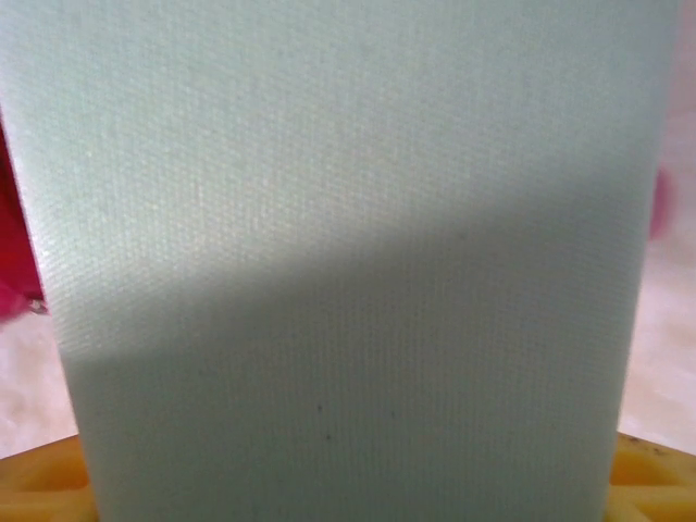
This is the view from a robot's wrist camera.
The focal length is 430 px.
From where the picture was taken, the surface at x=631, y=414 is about 18.6 centimeters away.
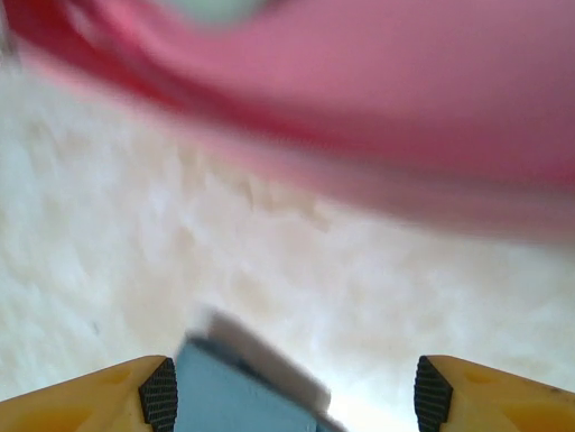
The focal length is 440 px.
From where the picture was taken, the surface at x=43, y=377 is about 24.1 centimeters away.
